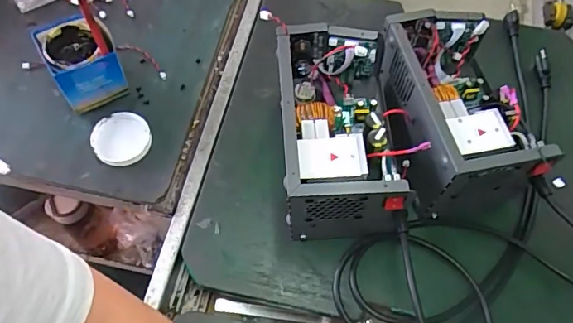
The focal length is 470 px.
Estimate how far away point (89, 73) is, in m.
0.68
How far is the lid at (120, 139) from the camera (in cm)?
72.0
